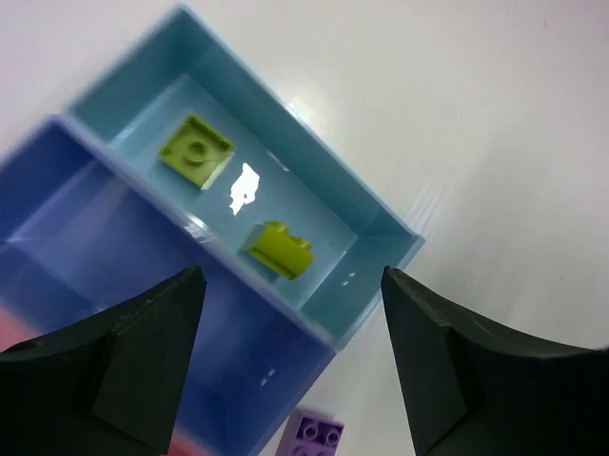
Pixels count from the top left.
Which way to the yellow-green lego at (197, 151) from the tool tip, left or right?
left

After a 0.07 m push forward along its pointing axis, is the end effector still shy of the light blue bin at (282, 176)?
yes

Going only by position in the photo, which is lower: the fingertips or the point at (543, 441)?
the point at (543, 441)

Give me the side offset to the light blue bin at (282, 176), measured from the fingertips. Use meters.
0.010 left

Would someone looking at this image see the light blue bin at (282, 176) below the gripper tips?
no

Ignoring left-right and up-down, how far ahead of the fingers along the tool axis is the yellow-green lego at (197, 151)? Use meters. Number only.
0.092

